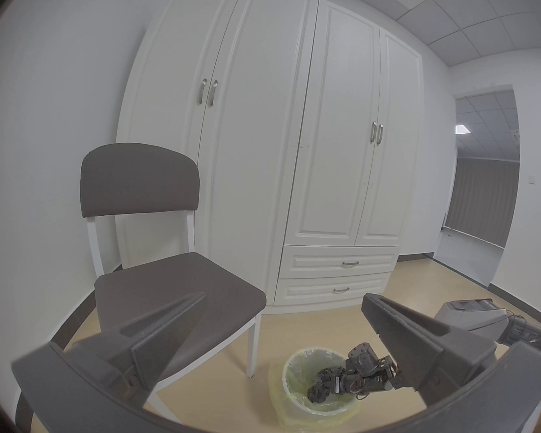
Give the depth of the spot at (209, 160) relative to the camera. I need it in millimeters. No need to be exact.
643 mm

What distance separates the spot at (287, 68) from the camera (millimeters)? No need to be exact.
583 mm

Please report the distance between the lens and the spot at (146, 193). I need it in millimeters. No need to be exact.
449 mm

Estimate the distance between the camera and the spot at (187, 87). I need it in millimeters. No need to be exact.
549 mm

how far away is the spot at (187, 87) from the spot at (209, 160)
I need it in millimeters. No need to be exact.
320 mm

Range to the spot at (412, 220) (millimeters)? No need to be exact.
1589 mm

